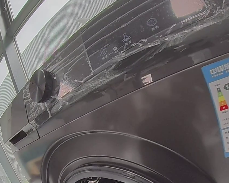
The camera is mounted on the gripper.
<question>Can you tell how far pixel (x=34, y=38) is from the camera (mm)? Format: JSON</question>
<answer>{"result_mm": 1339}</answer>
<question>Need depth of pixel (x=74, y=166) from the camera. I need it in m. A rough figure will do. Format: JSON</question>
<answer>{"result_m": 0.25}</answer>
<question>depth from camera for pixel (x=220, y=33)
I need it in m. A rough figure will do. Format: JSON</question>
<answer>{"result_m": 0.13}</answer>
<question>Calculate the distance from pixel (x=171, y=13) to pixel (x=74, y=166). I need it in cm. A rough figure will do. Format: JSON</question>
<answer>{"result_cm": 29}</answer>
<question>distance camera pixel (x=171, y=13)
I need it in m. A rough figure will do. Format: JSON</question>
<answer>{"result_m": 0.15}</answer>
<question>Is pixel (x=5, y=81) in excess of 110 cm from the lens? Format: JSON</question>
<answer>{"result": true}</answer>
